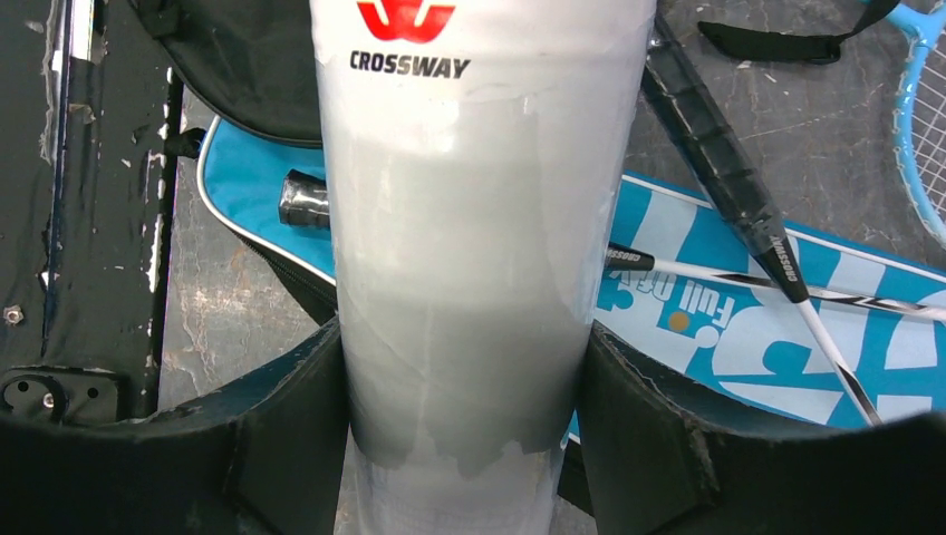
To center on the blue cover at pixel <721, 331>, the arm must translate right.
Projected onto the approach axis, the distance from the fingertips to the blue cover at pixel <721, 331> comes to 6.4 cm.
